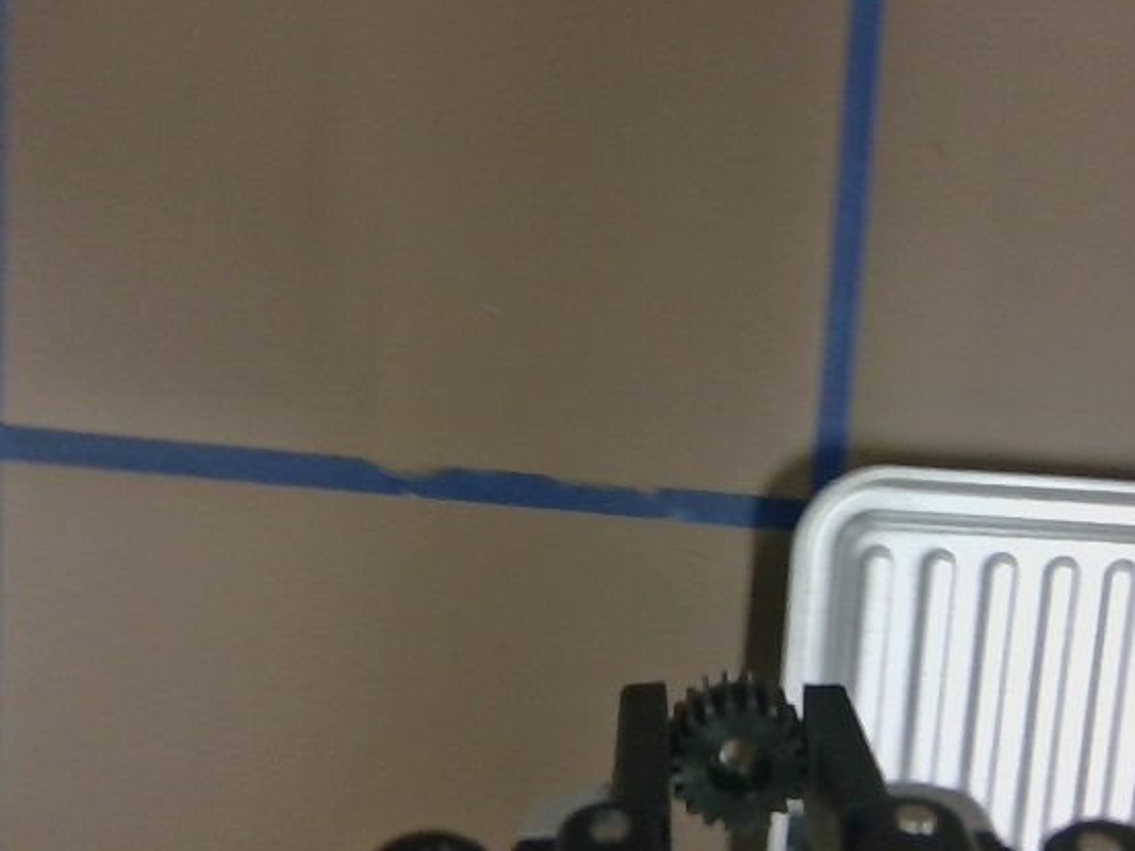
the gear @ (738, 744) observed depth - 138mm
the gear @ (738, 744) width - 18mm
